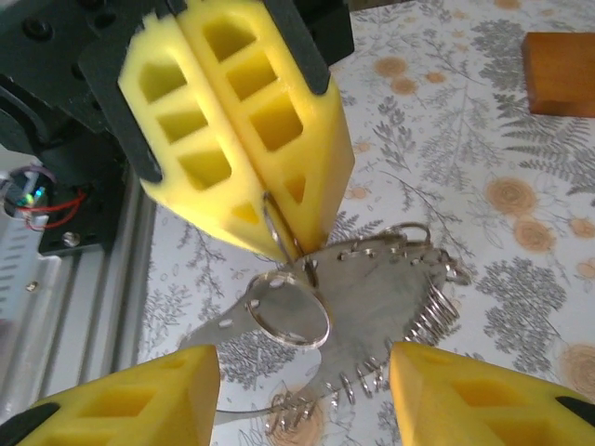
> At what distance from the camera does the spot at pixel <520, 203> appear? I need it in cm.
Depth: 30.6 centimeters.
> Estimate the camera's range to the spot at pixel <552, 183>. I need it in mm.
The spot at pixel <552, 183> sits about 314 millimeters away.
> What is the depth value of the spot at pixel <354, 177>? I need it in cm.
Around 34.5 centimeters.
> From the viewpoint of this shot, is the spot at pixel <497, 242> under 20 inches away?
yes
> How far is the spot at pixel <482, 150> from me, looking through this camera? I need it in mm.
344 millimeters.
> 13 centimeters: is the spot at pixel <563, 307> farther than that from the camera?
yes
